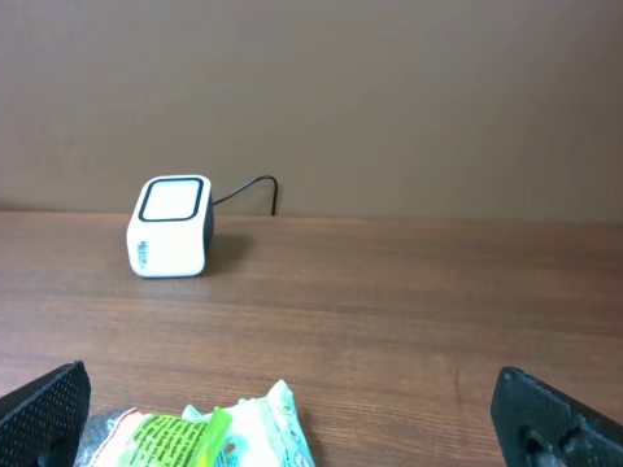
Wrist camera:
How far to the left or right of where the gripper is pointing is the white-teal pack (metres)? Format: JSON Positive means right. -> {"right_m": -0.017}
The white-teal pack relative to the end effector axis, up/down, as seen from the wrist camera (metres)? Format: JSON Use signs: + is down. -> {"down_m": 0.150}
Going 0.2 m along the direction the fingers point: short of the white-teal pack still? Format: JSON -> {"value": false}
